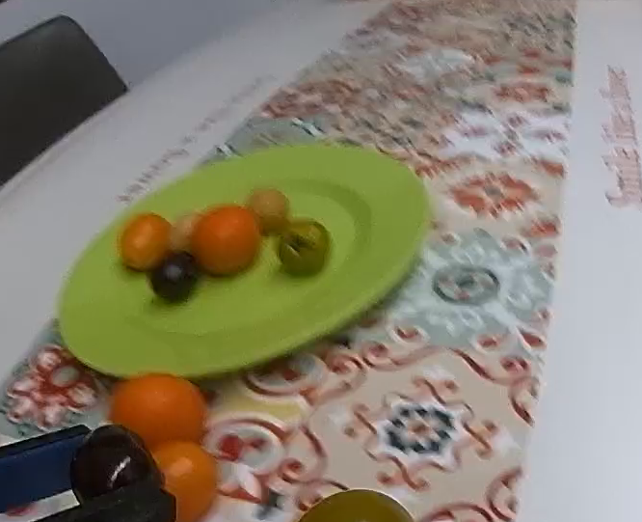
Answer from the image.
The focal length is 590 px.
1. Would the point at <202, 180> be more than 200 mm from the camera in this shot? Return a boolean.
true
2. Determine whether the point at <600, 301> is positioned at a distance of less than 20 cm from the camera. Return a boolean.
false
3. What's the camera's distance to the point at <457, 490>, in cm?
approx. 19.3 cm
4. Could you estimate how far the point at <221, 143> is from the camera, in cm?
approx. 52.3 cm
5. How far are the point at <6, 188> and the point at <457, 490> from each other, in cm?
approx. 61.4 cm
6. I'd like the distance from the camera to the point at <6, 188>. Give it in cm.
approx. 61.7 cm
